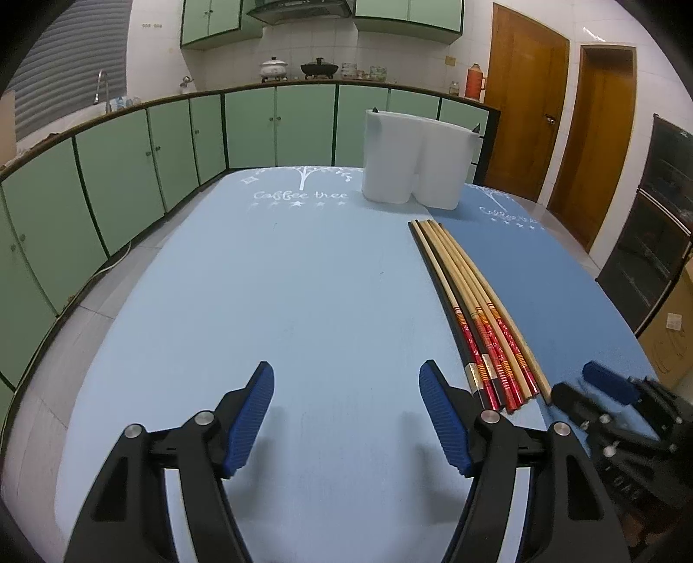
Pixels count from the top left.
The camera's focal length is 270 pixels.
greater camera distance (the spot at pixel <160, 147>, the spot at pixel <205, 233>): The spot at pixel <160, 147>.
the spot at pixel <567, 357> z distance from camera: 16.6 cm.
the spot at pixel <178, 305> distance to camera: 18.3 cm.
the spot at pixel <311, 477> z distance from camera: 10.7 cm.
the spot at pixel <419, 231> range from camera: 28.4 cm.
